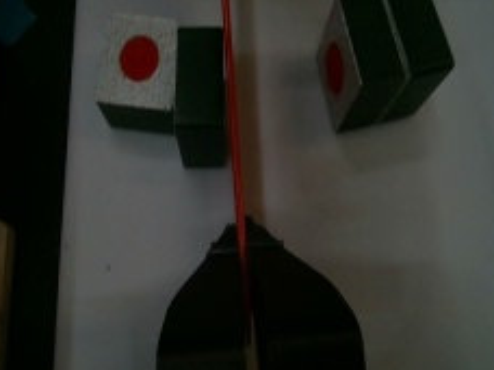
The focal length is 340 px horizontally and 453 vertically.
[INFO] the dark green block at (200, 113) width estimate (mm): 18
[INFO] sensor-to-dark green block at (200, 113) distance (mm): 123
